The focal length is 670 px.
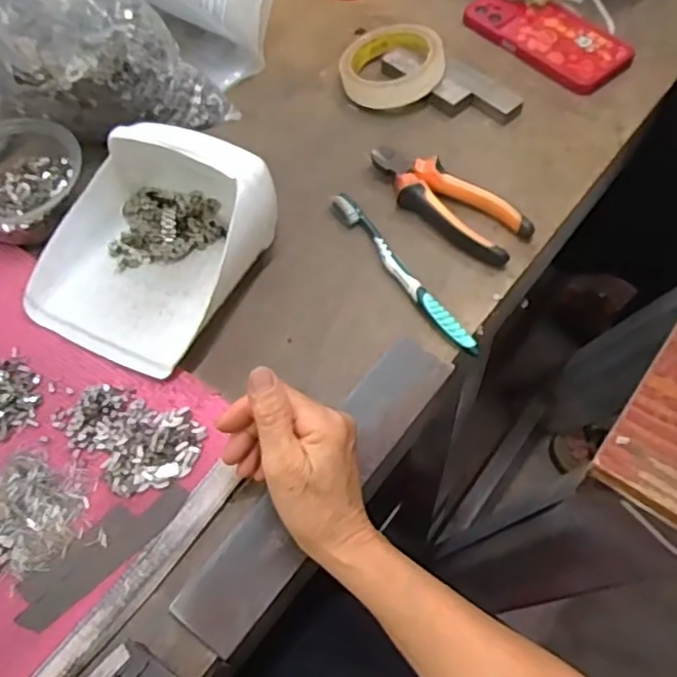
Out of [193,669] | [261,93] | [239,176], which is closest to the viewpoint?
[193,669]

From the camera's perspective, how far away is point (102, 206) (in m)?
0.55

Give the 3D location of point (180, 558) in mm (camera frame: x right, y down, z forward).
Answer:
(-103, 143, 436)

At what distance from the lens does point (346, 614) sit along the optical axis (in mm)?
489

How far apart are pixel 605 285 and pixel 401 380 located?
3.096 feet

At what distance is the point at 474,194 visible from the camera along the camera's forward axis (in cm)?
55.7

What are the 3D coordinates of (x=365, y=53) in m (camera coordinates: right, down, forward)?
(0.027, -0.279, 0.658)

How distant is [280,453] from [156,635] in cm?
14.6

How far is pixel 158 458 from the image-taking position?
1.504 ft

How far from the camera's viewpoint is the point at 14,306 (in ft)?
1.74

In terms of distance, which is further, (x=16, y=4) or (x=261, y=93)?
(x=261, y=93)

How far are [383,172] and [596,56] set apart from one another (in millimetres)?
244

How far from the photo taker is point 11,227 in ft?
1.76

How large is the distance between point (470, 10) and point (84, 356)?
515 mm

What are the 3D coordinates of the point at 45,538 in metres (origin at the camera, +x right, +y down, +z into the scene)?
(-0.191, 0.130, 0.438)

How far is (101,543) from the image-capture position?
0.43 m

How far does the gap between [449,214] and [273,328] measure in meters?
0.17

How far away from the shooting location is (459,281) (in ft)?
1.76

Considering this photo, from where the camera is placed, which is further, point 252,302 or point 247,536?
point 252,302

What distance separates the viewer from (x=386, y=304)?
1.745ft

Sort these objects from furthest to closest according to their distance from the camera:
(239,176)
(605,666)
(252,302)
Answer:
(605,666) > (252,302) > (239,176)

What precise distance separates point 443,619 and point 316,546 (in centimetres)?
8.2

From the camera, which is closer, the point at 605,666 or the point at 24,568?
the point at 24,568
